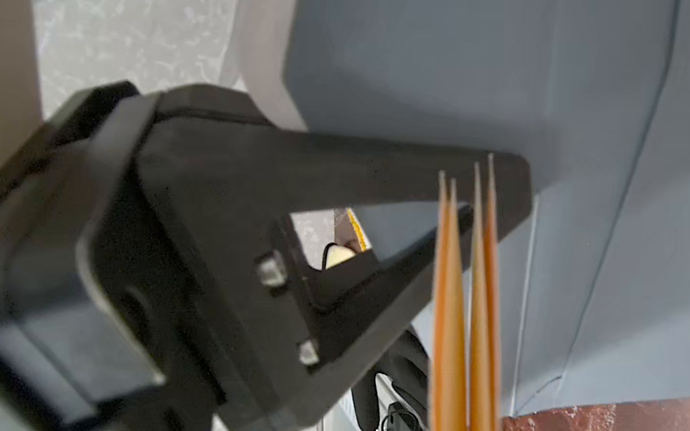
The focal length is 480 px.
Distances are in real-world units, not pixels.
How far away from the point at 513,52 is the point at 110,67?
0.477m

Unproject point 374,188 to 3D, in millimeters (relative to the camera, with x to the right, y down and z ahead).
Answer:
(7, -5, 102)

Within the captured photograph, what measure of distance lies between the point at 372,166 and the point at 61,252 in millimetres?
52

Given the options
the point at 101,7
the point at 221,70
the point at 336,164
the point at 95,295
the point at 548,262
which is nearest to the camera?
the point at 95,295

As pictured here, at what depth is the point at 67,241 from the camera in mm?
72

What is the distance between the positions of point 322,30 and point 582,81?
0.192 feet

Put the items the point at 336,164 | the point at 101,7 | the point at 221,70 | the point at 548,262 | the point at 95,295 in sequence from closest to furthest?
the point at 95,295
the point at 336,164
the point at 548,262
the point at 101,7
the point at 221,70

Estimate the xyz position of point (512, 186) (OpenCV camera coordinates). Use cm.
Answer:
(4.0, -0.7, 11.2)

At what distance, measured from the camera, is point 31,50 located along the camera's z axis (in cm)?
11.8

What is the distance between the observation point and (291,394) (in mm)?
110

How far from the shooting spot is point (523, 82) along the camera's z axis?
0.354 feet

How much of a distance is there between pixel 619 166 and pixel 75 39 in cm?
49.1

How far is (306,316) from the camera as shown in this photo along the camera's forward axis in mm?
108

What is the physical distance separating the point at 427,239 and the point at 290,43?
5.1 cm

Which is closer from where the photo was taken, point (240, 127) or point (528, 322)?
point (240, 127)

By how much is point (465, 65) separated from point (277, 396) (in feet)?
0.256

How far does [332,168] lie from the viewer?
3.86 inches

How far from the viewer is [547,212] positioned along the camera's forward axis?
122 millimetres

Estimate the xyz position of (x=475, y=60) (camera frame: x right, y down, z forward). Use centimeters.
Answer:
(2.9, -3.1, 10.5)

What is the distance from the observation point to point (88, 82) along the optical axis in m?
0.513

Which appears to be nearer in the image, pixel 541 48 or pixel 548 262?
pixel 541 48

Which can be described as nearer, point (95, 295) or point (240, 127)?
point (95, 295)

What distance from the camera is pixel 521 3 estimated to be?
101mm
